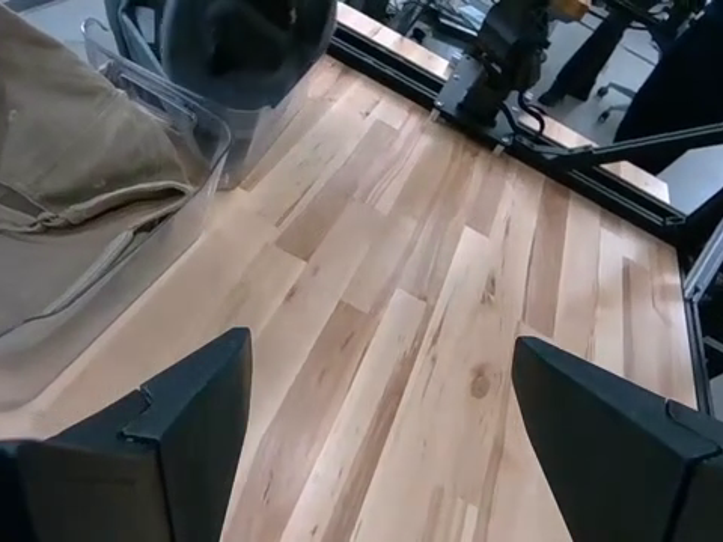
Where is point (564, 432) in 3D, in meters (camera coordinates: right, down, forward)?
(0.035, 0.028, 0.084)

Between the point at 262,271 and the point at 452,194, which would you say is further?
the point at 452,194

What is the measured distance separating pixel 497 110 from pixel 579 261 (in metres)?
0.254

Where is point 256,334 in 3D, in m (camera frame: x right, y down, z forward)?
(-0.089, 0.054, 0.411)

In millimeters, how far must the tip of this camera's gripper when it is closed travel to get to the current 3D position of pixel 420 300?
394

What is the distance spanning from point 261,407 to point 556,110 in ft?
10.172

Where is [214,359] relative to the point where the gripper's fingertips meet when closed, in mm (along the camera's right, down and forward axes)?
(-35, -4, -23)

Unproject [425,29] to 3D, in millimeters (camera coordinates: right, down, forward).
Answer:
(351, -1330, 2683)

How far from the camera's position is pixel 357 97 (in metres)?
0.698

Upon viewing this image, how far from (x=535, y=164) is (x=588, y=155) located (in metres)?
0.074

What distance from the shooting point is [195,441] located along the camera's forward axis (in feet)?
0.231

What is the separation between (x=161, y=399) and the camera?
0.070 meters

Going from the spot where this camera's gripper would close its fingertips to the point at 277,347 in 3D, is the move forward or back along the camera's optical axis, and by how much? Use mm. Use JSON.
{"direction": "forward", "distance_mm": 301}

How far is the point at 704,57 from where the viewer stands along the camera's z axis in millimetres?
1666

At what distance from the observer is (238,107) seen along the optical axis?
16.90 inches

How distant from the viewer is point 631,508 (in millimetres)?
68

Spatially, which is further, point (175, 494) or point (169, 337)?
point (169, 337)

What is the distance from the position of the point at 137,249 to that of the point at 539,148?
0.611 metres

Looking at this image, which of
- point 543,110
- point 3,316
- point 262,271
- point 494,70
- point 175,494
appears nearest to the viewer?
point 175,494

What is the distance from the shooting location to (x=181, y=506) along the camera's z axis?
0.221 ft

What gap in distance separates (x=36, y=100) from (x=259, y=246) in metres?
0.209

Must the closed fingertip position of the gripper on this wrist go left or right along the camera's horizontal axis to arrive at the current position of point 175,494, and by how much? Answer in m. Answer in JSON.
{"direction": "left", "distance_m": 0.034}

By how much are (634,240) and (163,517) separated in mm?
791

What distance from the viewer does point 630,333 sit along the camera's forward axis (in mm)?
583

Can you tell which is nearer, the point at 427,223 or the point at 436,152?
the point at 427,223

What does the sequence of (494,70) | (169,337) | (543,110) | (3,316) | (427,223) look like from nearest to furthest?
(3,316) → (169,337) → (427,223) → (494,70) → (543,110)

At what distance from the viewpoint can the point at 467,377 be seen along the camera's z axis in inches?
18.11
